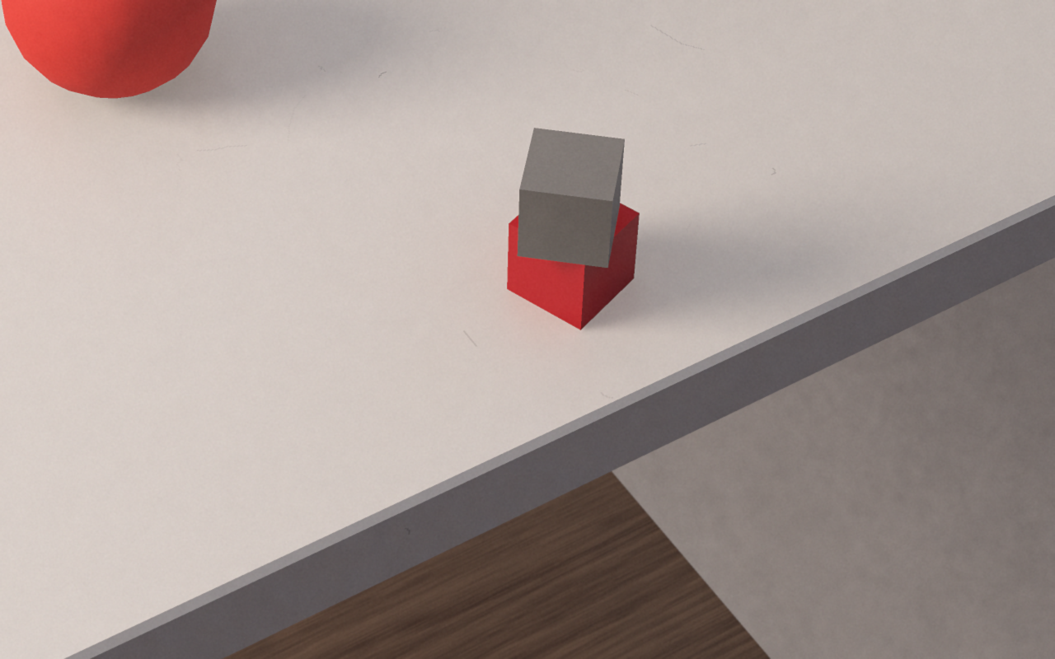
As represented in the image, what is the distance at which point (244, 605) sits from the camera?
0.593 m

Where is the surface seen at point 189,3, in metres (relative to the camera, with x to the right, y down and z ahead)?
(-0.102, -0.098, 0.685)

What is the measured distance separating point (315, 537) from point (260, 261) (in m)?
0.104

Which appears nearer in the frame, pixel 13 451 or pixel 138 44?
pixel 13 451

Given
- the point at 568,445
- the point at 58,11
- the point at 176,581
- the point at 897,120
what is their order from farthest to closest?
1. the point at 897,120
2. the point at 58,11
3. the point at 568,445
4. the point at 176,581

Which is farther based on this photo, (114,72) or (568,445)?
(114,72)

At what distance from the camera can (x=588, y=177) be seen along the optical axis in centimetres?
61.8

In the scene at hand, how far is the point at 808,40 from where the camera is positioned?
742 millimetres

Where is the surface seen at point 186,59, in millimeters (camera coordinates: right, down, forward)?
(-105, -83, 698)

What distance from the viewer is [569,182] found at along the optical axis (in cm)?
61.6

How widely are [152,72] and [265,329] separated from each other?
0.097 metres

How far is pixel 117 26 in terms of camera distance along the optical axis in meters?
0.674

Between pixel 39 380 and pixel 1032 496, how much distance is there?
0.698m

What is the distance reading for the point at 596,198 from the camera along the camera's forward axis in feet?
2.009

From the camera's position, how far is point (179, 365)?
0.637m

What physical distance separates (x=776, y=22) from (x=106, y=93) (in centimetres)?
21.9

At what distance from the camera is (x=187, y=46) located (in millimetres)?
692
